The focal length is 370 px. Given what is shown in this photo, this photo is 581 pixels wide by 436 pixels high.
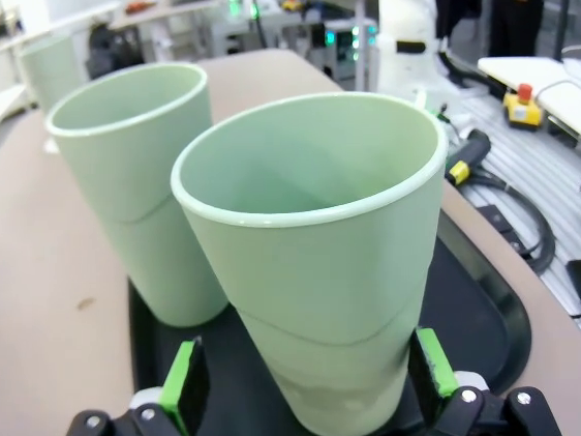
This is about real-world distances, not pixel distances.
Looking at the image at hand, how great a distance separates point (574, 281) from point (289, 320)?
52.9cm

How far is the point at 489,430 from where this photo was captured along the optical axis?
79 millimetres

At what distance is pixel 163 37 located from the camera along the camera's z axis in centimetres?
159.5

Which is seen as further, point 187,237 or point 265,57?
point 265,57

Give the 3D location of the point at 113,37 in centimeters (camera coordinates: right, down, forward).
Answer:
(-147.5, -152.4, 265.5)

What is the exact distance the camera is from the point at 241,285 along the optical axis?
0.102m

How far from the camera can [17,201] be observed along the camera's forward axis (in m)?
0.396

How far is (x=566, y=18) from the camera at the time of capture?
0.838 metres

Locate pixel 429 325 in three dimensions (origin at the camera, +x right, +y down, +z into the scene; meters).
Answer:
(0.099, 0.076, 0.247)

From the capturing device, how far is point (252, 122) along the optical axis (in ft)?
0.406

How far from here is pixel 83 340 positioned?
0.242m

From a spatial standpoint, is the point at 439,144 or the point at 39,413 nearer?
the point at 439,144

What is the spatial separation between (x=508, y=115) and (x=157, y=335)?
92.2cm

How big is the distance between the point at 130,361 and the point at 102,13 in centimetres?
335.6

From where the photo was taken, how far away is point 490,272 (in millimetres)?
272

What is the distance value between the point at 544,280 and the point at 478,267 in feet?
0.907

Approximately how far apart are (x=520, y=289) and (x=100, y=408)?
0.326m

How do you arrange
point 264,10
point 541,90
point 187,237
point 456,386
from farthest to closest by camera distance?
point 264,10 → point 541,90 → point 187,237 → point 456,386

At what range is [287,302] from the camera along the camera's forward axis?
100 millimetres

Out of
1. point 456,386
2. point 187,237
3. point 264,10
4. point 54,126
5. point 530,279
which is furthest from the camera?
point 264,10

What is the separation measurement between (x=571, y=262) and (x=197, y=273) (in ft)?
1.755

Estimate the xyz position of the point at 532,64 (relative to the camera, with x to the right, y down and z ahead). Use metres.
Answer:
(0.752, -0.469, 0.915)

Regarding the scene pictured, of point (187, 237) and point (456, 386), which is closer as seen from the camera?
point (456, 386)
